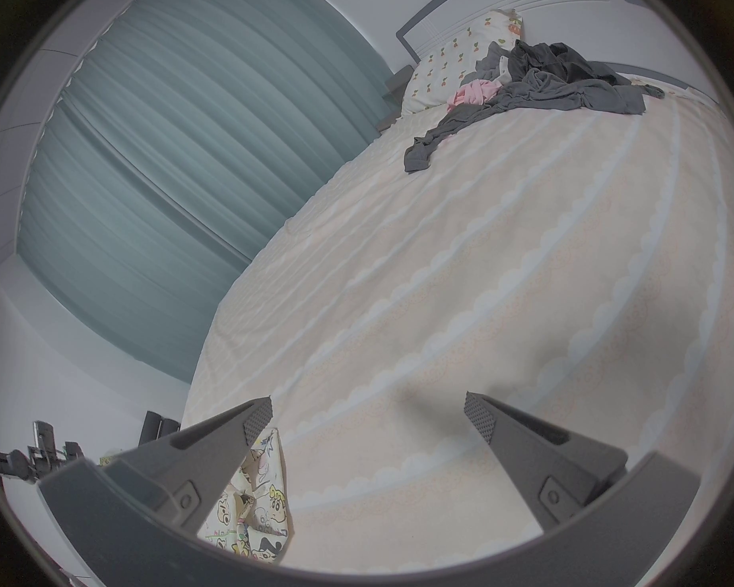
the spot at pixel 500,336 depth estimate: 13.8 cm
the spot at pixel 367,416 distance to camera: 16.9 cm
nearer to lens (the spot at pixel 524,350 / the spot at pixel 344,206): the spot at pixel 524,350
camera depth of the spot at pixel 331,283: 34.6 cm
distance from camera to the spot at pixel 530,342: 12.1 cm
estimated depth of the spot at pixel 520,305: 13.9 cm
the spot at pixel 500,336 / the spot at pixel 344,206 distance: 50.8 cm
